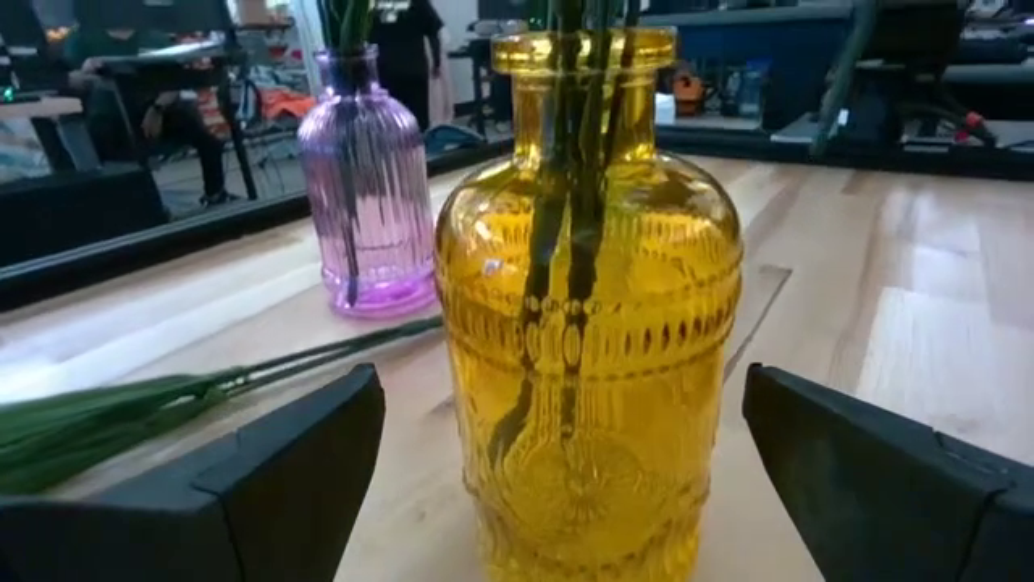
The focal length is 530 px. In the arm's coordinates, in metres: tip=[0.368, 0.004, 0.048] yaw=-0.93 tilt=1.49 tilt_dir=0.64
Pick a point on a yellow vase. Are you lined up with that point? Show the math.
Yellow vase: at (590, 291)
Going straight down, the gripper lands at: (569, 386)
Gap right in the image ≈ 0.002 m
Gap up in the image ≈ -0.009 m, ignoring height (the point only appears above the landing spot because of the viewpoint)
Image right, in the arm's axes = (cos(yaw), sin(yaw)) = (cos(-0.93), sin(-0.93)) = (0.598, -0.802)
Image up, in the arm's axes = (-sin(yaw), cos(yaw)) = (0.802, 0.598)
Move = gap right * image right + gap up * image up = 0.002 * (0.598, -0.802) + (-0.009) * (0.802, 0.598) = (-0.006, -0.007) m
New position = tip + move = (0.368, 0.004) + (-0.006, -0.007) = (0.362, -0.003) m
Distance to move = sqrt((-0.006)^2 + (-0.007)^2) = 0.009 m
Lined up (within 0.02 m)? 0.009 < 0.02, so yes
